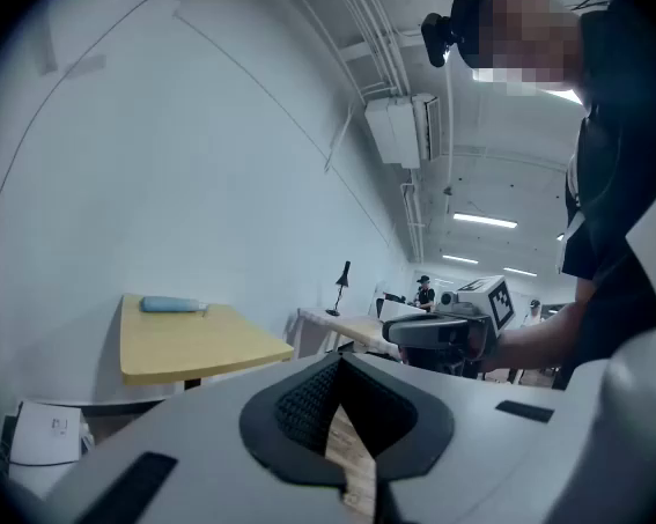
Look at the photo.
Prompt: Does pixel x=255, y=128 lie farther from the camera than pixel x=428, y=381? Write 1 for yes and 0 for no.
Response: 1

Prompt: What's farther from the viewpoint: pixel x=220, y=407 or pixel x=395, y=257?
Response: Between pixel x=220, y=407 and pixel x=395, y=257, the one lying at greater depth is pixel x=395, y=257.

Prompt: what's the real distance pixel x=340, y=283 to pixel x=220, y=407
(Unit: mm) A rough figure will do.
Response: The distance separating pixel x=340, y=283 and pixel x=220, y=407 is roughly 1609 millimetres.

Prompt: Measure pixel x=290, y=120 to pixel x=255, y=128, straight line. (Unit: mm) A rough figure will do.
Response: The estimated distance from pixel x=255, y=128 to pixel x=290, y=120 is 352 millimetres.

Prompt: Work out how far pixel x=340, y=283 is from the camera's viewpoint. (Unit: mm) A rough figure will do.
Response: Pixel x=340, y=283 lies at roughly 1647 millimetres from the camera.

Prompt: How much extra depth does pixel x=425, y=205 have over pixel x=290, y=120, in mm? A rough figure will do.
Response: Seen from the camera, pixel x=425, y=205 lies further off than pixel x=290, y=120 by about 3261 millimetres.

Prompt: What's the distance between pixel x=395, y=257 and pixel x=428, y=381, in mm? A rough figure will do.
Response: The vector from pixel x=395, y=257 to pixel x=428, y=381 has a length of 4744 millimetres.

